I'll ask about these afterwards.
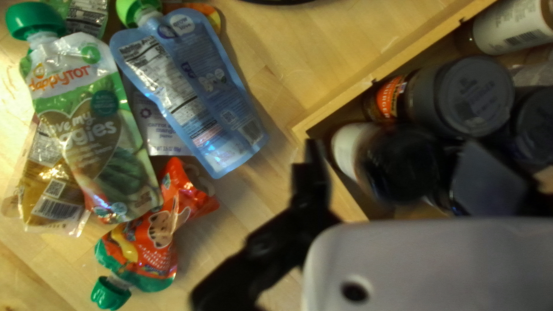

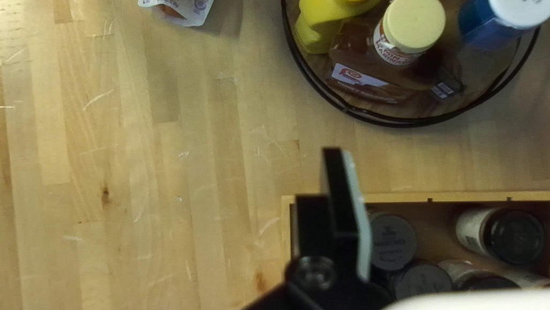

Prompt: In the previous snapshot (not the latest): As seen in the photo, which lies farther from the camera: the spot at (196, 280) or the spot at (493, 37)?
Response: Of the two, the spot at (196, 280) and the spot at (493, 37), the farther is the spot at (196, 280).

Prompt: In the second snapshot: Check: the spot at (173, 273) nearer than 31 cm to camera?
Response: nope

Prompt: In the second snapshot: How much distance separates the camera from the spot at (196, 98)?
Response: The range from the camera to the spot at (196, 98) is 55.3 cm.

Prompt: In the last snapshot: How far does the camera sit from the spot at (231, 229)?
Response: The distance from the camera to the spot at (231, 229) is 54.7 cm.

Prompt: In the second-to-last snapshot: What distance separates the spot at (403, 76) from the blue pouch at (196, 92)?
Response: The direct distance between the spot at (403, 76) and the blue pouch at (196, 92) works out to 14.5 cm.

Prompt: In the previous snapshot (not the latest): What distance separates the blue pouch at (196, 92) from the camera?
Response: From the lens, the blue pouch at (196, 92) is about 22.6 cm away.

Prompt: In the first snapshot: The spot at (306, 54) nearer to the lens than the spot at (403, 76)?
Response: nope

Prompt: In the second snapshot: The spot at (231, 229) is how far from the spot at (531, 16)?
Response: Between the spot at (531, 16) and the spot at (231, 229), the distance is 33.3 cm.

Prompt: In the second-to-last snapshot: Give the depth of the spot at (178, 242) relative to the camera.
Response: Along the camera's viewing axis, the spot at (178, 242) is 27.9 cm out.

